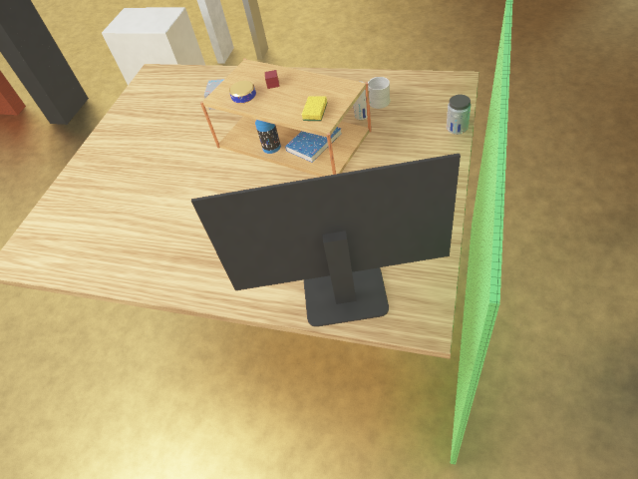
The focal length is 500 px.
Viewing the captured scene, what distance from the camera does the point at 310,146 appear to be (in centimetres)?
172.5

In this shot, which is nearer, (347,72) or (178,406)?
(347,72)

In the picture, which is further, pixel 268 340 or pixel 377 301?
pixel 268 340

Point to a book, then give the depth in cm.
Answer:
[310, 145], 172.8 cm

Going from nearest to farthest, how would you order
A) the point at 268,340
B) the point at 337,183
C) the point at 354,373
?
the point at 337,183 → the point at 354,373 → the point at 268,340

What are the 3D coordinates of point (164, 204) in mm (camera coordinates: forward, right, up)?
(1700, -522, 120)

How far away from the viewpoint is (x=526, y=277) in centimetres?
236.3

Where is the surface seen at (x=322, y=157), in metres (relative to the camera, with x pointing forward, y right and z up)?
(1.716, 0.012, 0.281)

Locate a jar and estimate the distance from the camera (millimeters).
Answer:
(459, 114), 1642 millimeters

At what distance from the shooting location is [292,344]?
7.594 ft

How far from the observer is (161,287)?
58.29 inches

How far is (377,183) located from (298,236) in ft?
0.75

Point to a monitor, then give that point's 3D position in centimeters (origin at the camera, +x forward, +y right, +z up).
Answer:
(335, 233), at (115.7, 3.8, 1.5)

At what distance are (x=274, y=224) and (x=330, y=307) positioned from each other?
34.4 centimetres

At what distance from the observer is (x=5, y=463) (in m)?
2.15

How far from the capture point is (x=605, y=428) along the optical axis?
1913 mm

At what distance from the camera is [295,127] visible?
1.55 meters

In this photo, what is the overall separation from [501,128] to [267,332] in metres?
1.48

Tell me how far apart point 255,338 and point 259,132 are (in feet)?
3.50

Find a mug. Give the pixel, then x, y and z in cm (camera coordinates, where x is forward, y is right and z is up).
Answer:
(379, 92), at (180.4, 21.7, 52.9)

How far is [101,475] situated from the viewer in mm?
2065
